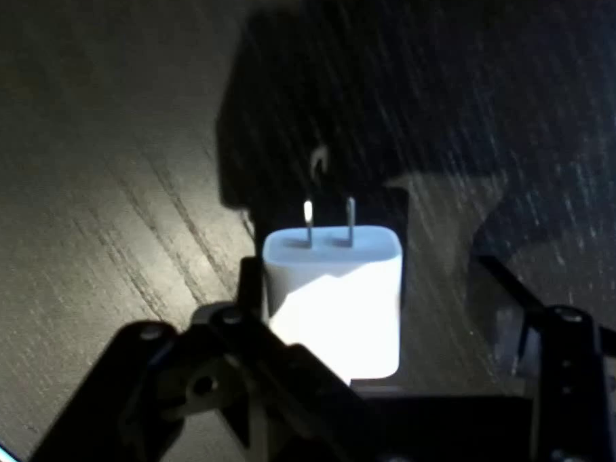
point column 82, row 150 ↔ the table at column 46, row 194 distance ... 0.022 metres
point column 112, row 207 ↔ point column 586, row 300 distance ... 0.175 metres
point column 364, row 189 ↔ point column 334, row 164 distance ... 0.014 metres
